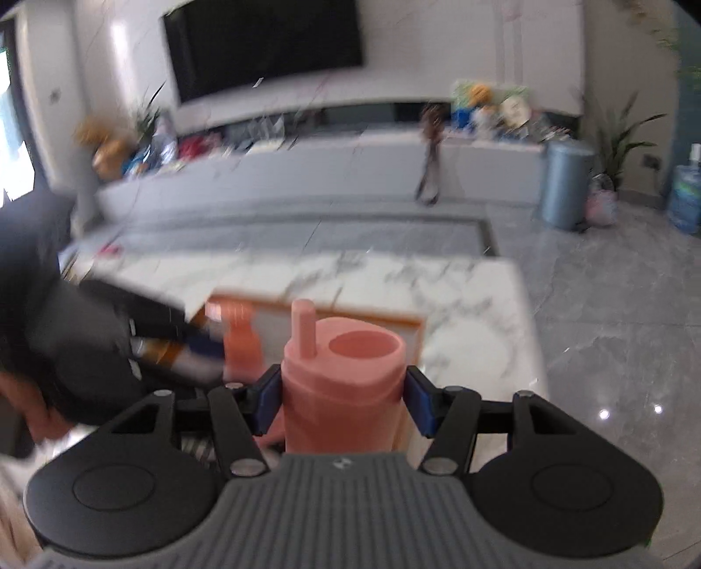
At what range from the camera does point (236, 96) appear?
1.501 meters

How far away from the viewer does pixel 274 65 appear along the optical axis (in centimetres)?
131.2

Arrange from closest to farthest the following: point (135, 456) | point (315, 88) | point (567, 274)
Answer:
point (135, 456) < point (567, 274) < point (315, 88)

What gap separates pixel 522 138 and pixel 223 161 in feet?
5.168

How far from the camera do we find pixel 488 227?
4.145 feet

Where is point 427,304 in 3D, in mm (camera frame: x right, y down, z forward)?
(99, 12, 395)

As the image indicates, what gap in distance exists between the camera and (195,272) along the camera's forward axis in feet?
1.665

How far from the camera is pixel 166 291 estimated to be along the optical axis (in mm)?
477

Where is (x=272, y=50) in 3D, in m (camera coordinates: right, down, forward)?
(-0.387, -1.246, 1.250)

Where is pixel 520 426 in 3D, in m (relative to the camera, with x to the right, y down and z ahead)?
(0.043, 0.033, 0.067)

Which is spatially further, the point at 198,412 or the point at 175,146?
the point at 175,146

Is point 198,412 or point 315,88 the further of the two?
point 315,88

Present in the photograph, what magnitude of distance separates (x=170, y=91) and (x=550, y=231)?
2246 millimetres

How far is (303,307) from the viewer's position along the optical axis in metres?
0.106

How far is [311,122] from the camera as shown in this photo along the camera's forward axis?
1583 millimetres

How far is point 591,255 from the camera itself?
1.032 meters

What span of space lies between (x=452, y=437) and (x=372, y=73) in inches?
67.62

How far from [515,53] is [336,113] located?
40.22 inches

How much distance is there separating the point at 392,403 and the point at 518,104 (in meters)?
1.697

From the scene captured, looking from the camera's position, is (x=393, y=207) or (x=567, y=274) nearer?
(x=567, y=274)

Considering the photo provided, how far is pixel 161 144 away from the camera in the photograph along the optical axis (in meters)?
1.673

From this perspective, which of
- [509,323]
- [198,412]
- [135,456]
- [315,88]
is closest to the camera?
[135,456]

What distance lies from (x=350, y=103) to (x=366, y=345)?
5.582ft
